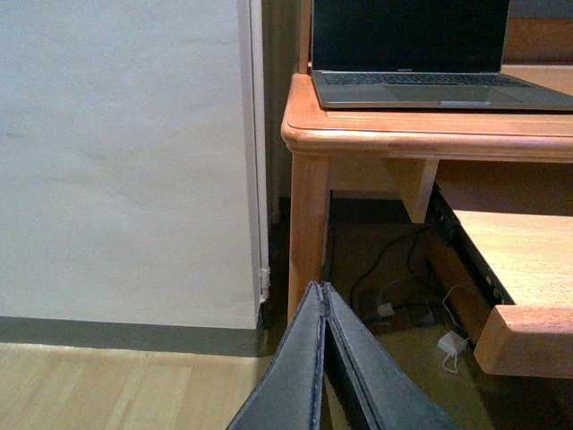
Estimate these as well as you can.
Between the white adapter near column 450, row 344 and the white wall near column 116, row 152, how far is it?
A) 96.7 cm
B) 56.5 cm
A) 96.7 cm
Between the spot at pixel column 34, row 179 and the spot at pixel column 200, row 309, how far is it?
A) 29.3 cm
B) 46.2 cm
C) 18.6 cm
D) 72.9 cm
B) 46.2 cm
Between the spot at pixel column 461, row 62 and the spot at pixel column 481, row 245, how far is it?
A) 81.7 cm
B) 19.2 cm
C) 39.6 cm
C) 39.6 cm
Between the spot at pixel column 426, row 294 and the spot at pixel column 303, row 89, how far is it?
A) 198.9 cm
B) 93.8 cm
B) 93.8 cm
